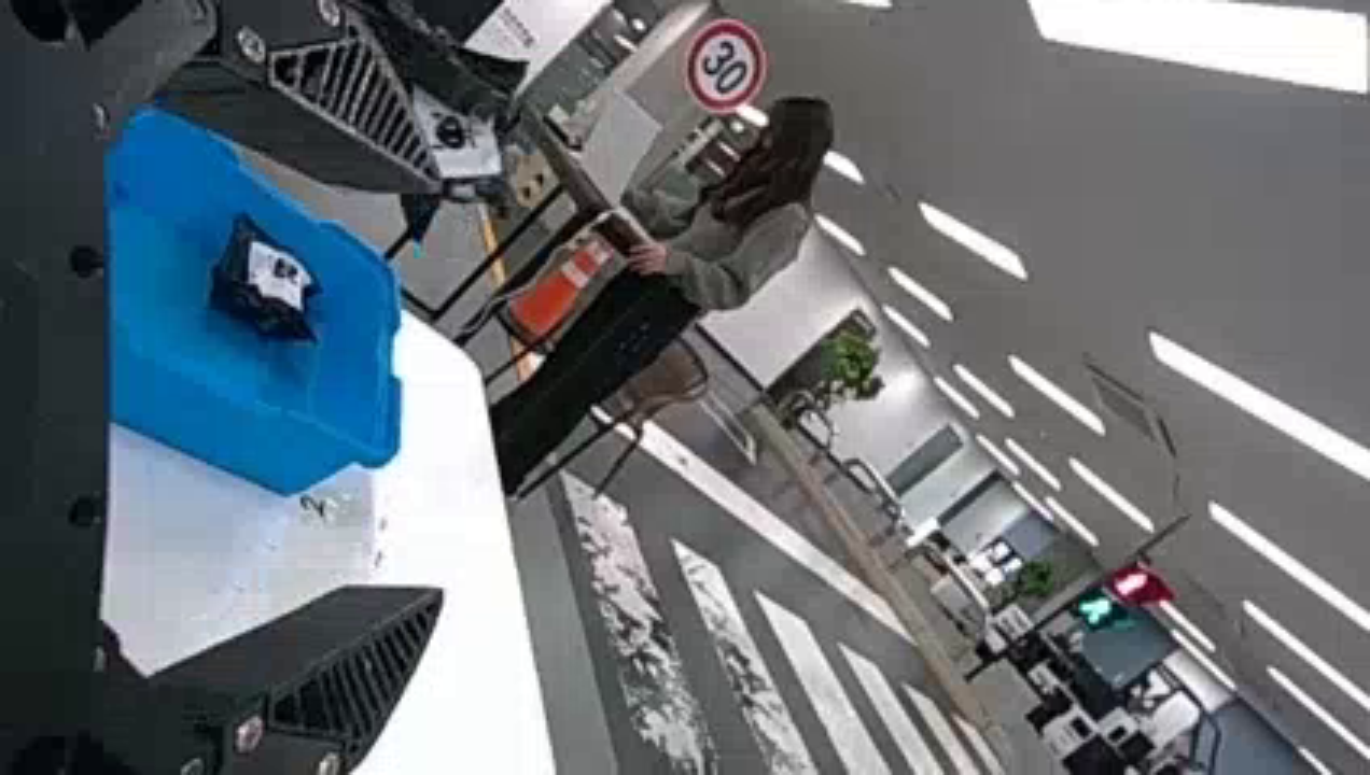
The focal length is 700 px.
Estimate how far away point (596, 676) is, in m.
2.070
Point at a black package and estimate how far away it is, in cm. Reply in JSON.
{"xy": [263, 289], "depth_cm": 53.8}
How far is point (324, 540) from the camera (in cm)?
46.4
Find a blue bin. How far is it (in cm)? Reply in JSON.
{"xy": [279, 411], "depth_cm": 40.9}
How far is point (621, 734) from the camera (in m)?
1.951
